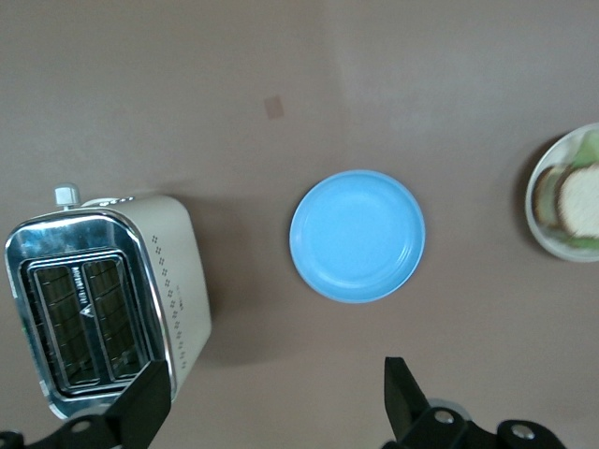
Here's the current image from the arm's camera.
Aligning the TCP with the blue plate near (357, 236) requires a shift to the right.
With respect to the fingers, the toaster is located on the left.
Only counting the approach direction, the toaster is forward of the fingertip plane by 9.5 inches.
The along-axis distance from the fingertips to the blue plate works out to 15.3 inches.
